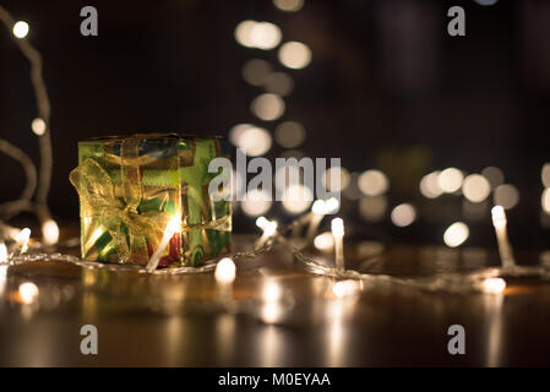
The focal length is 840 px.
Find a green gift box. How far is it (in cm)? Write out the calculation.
Pixel: (151, 199)
Opposite edges: (72, 184), (230, 211)
Size in pixels = √((230 - 72)² + (211 - 184)²) = 160 px
Actual size ≈ 6.0 cm
Depth = focal length × actual size / size in pixels = 840 × 6.0 / 160 = 31.5 cm
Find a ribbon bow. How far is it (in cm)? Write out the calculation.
Pixel: (114, 206)
Opposite edges: (90, 158), (143, 251)
Size in pixels = √((143 - 90)² + (251 - 158)²) = 107 px
Actual size ≈ 4.0 cm
Depth = focal length × actual size / size in pixels = 840 × 4.0 / 107 = 31.4 cm
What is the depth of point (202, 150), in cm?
31.5
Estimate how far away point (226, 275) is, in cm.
30.5
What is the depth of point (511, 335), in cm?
25.2
